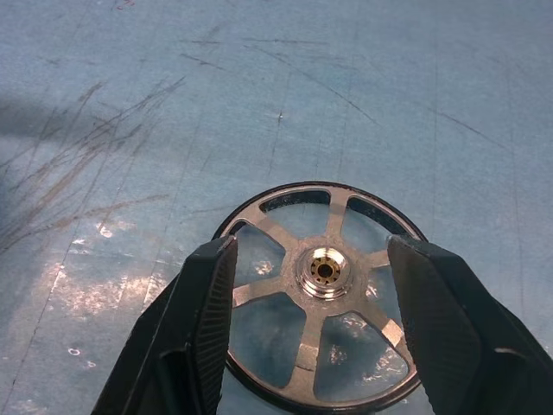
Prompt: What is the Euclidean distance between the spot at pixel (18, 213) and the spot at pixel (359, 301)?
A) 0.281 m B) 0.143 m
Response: B)

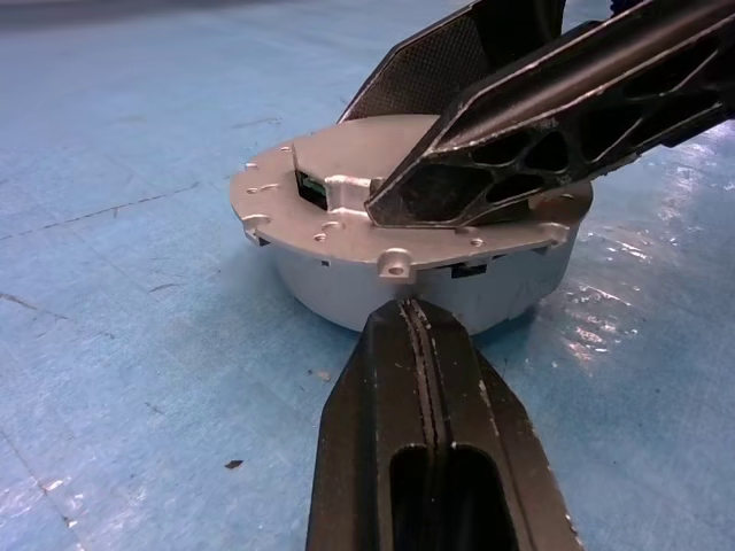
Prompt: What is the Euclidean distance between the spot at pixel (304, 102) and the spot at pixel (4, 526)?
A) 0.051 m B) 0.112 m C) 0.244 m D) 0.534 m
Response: C)

